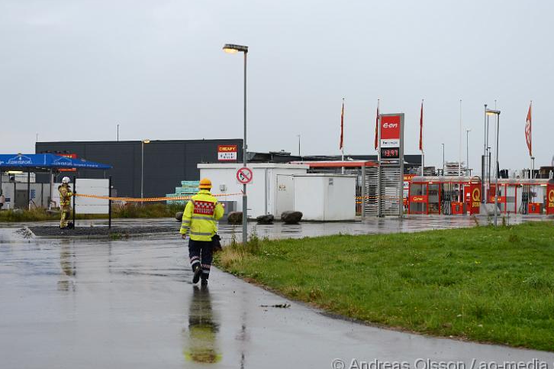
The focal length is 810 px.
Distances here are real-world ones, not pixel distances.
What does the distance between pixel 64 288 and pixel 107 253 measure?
25.3 ft

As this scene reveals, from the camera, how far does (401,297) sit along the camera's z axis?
12.6 m

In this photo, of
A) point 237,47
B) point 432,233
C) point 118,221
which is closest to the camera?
point 237,47

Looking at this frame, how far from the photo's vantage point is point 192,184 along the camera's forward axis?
67.0 metres

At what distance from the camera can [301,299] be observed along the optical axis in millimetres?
13327

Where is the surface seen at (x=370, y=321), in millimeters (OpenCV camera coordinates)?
(1288, 1882, 11183)

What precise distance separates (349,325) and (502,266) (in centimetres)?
644

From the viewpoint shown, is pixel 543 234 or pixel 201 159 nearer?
pixel 543 234

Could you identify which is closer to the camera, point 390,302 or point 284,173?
point 390,302

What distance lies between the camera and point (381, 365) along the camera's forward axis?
27.6 feet

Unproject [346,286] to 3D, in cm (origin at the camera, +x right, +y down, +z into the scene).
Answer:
(118, 175, 1391)

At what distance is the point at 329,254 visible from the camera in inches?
804

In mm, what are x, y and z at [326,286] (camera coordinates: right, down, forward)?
(855, 1750, 13896)

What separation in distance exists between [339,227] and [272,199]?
290 inches

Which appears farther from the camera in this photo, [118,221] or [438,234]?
[118,221]

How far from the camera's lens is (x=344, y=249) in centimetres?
2160

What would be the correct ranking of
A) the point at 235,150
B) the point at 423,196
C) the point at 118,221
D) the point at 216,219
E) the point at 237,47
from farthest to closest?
the point at 235,150 → the point at 423,196 → the point at 118,221 → the point at 237,47 → the point at 216,219

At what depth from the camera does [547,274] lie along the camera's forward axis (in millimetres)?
14584

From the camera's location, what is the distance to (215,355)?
870cm

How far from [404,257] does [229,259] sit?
404 centimetres

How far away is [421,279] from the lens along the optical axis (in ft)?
48.2

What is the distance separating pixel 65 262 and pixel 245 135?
729cm

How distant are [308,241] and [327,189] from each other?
18.0 meters
